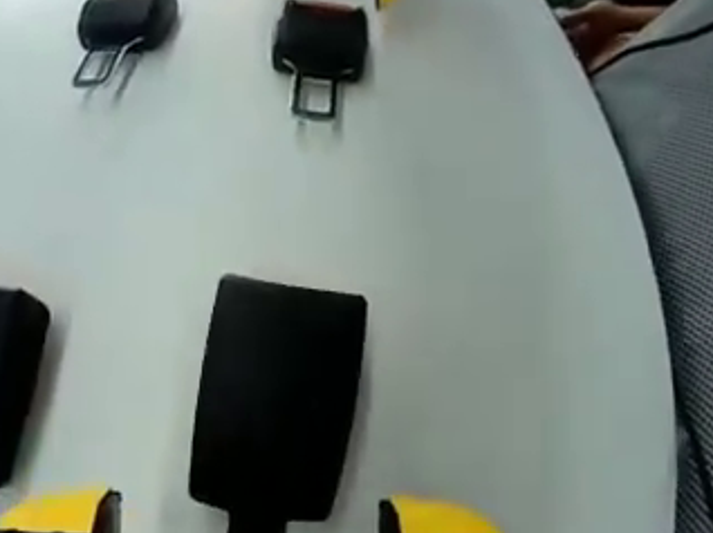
depth at the spot at pixel column 294, row 12: 215 mm
sensor-to-spot at pixel column 400, row 79 distance: 239 mm
estimated depth of the spot at pixel column 563, row 466: 170 mm
farther target (the spot at pixel column 211, row 334, the spot at pixel column 512, row 153): The spot at pixel column 512, row 153
the spot at pixel column 207, row 310 depth beyond the spot at pixel column 84, row 520: 92 mm
distance between the spot at pixel column 84, row 520 and the spot at pixel column 512, row 153: 234 mm
distance from the spot at pixel column 294, row 12 to the spot at pixel column 207, row 310: 156 mm
